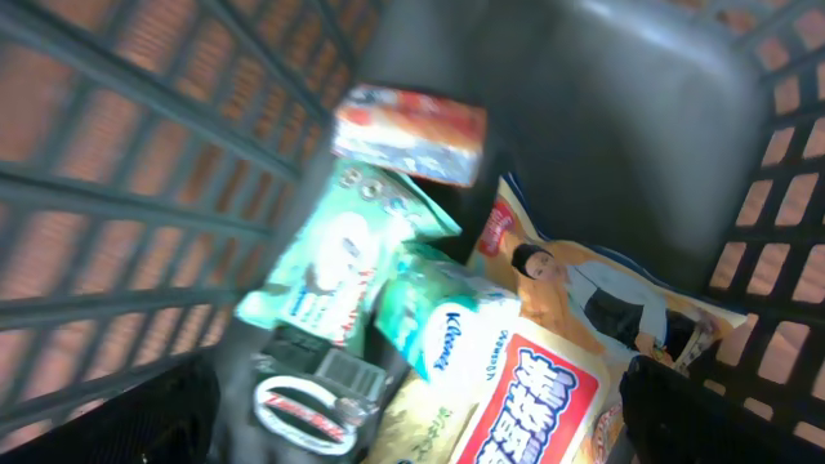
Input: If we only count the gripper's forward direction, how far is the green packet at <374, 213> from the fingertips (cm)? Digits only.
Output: 12.7
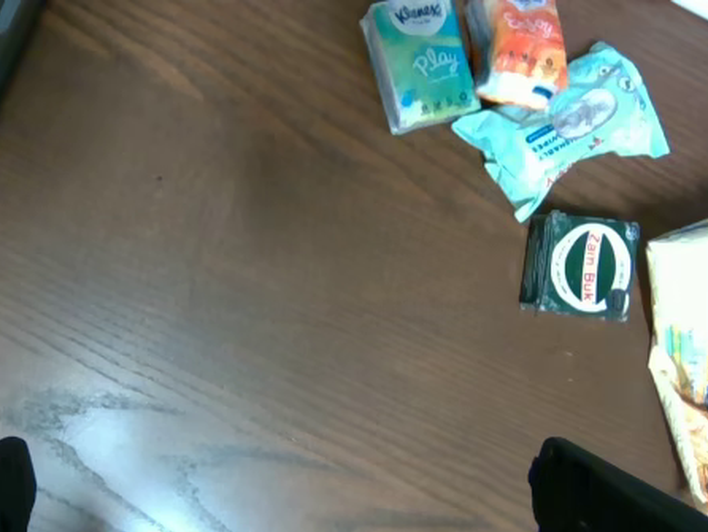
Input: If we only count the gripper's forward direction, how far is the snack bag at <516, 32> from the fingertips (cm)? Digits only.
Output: 25.2
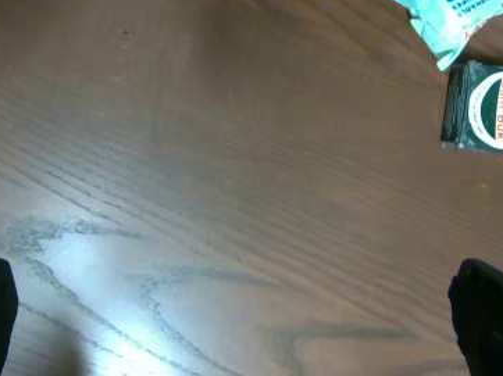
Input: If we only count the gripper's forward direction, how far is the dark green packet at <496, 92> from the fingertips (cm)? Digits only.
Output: 23.0
